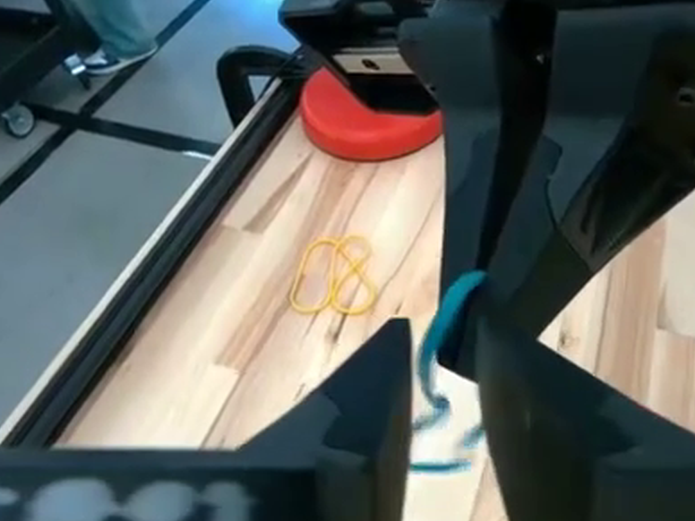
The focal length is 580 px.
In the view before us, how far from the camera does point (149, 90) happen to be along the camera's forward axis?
2.221 m

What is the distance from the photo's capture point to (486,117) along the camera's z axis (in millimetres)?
127

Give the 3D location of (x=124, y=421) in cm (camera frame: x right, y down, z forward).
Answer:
(-14.9, 10.9, 40.7)

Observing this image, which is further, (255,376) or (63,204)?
(63,204)

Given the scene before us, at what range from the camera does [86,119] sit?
84.65 inches

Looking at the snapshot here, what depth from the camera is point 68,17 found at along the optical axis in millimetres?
2115

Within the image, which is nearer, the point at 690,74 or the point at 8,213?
the point at 690,74

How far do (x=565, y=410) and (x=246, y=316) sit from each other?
0.393 m

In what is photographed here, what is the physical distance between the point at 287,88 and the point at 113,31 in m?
1.943

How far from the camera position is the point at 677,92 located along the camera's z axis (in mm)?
106

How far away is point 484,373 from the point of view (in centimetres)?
9.4

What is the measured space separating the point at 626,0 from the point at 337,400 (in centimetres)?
10.2

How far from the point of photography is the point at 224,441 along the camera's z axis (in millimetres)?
387

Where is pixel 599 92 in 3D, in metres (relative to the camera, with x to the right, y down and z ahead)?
(0.049, -0.032, 0.107)

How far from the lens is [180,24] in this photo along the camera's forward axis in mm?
2509

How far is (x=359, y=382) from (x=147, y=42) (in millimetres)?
2547

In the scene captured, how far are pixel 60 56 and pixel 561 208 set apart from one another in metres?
2.395

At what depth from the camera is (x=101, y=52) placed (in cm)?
228.4

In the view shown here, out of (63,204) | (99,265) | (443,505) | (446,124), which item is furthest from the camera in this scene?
(63,204)

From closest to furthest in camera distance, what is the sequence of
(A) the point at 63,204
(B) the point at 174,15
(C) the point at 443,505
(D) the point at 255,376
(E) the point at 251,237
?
(C) the point at 443,505, (D) the point at 255,376, (E) the point at 251,237, (A) the point at 63,204, (B) the point at 174,15

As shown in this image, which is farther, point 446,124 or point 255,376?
point 255,376

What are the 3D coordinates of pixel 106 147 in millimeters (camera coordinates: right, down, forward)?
(-814, -385, 2029)
